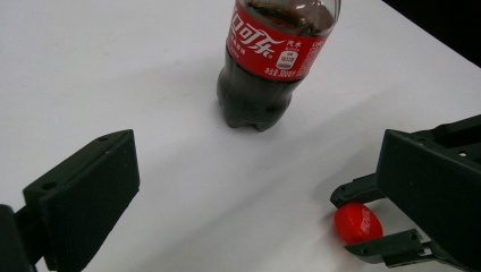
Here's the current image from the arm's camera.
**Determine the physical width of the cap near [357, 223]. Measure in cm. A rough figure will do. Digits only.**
3

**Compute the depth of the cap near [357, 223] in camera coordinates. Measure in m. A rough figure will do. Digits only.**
0.16

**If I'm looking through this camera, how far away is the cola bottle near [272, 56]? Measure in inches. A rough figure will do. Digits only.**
6

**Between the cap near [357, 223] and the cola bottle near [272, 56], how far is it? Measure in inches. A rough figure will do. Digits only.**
5

